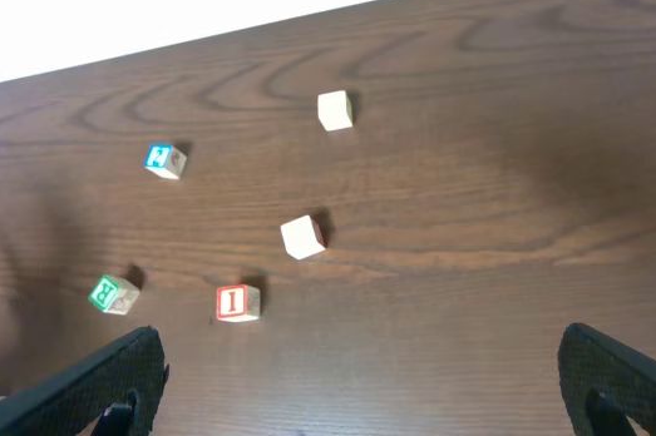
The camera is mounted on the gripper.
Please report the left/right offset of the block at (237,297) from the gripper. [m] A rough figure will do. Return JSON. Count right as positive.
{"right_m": -0.11}
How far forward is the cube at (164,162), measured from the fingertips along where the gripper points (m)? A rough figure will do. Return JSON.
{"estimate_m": 0.37}
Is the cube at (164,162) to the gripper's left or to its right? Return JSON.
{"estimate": "left"}
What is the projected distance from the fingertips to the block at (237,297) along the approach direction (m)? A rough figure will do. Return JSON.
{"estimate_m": 0.24}
